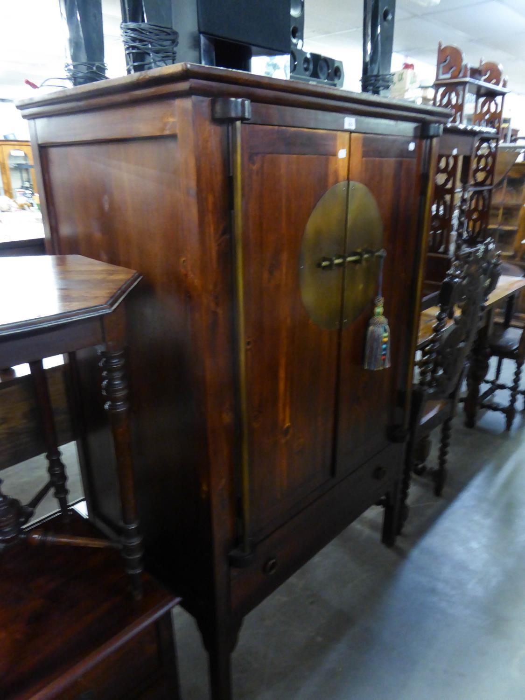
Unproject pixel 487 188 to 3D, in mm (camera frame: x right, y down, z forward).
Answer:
(1360, -975, 2998)

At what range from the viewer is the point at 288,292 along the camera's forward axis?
1.13m

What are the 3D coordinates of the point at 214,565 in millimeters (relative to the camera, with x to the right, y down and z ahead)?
(-110, 493, 1136)

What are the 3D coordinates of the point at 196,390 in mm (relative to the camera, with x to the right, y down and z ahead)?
(-134, 83, 1006)

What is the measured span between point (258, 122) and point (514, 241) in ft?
13.6

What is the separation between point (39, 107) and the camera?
45.3 inches

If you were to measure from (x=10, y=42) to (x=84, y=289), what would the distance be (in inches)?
190

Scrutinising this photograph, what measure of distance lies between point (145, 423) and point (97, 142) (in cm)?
63

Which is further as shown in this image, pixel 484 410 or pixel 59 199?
pixel 484 410

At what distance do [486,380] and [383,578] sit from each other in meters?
1.74

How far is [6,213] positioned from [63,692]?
10.4 feet

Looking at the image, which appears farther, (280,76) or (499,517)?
(499,517)

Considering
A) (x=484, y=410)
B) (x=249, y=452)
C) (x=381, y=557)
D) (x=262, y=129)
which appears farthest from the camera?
(x=484, y=410)

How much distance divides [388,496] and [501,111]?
2.45 meters

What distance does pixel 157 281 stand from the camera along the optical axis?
39.9 inches

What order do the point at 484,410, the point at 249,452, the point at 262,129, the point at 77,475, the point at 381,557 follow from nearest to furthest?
1. the point at 262,129
2. the point at 249,452
3. the point at 381,557
4. the point at 77,475
5. the point at 484,410

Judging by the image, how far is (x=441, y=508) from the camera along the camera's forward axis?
2299 millimetres

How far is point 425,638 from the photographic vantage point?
5.43 ft

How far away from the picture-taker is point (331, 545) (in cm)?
207

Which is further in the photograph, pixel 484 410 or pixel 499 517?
pixel 484 410

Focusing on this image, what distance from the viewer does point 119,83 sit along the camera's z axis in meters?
0.89

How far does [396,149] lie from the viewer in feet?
4.48

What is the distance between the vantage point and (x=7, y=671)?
3.05 ft
